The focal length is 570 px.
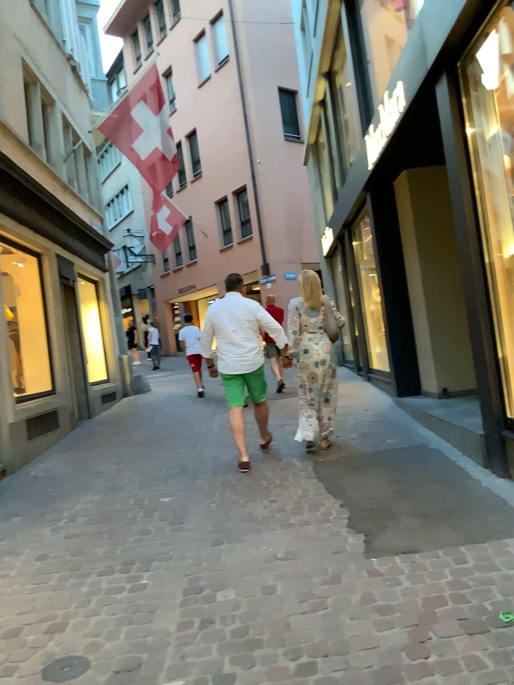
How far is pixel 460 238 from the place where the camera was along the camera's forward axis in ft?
12.8

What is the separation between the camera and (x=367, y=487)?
4.07 metres

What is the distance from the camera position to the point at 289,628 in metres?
2.42

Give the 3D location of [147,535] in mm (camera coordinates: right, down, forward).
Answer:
(-712, 1314, 3734)

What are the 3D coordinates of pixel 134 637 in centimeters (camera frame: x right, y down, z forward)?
(-54, 135, 254)

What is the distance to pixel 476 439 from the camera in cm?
415

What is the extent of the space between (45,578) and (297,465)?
2295 millimetres

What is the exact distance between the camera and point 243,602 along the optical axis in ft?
8.85

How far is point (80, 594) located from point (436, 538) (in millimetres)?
1914

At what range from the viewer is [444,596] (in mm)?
2473

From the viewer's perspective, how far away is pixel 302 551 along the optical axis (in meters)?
3.16

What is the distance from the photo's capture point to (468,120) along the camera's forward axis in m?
3.91

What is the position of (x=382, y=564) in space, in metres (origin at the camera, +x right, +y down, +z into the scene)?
(0.64, 1.15, 2.85)

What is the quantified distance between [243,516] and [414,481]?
4.05ft

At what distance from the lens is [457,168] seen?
395 centimetres
